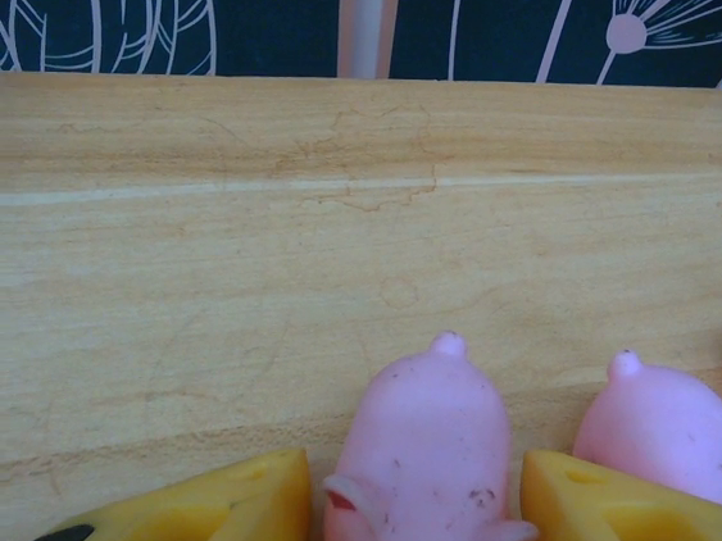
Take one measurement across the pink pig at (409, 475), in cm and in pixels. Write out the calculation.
Actual size ≈ 3.1 cm
Opposite edges: (328, 497), (508, 450)
Size in pixels = √((508 - 328)² + (497 - 450)²) = 186 px
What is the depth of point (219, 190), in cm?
14.0
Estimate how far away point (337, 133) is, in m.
0.161
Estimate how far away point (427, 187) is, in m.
0.152
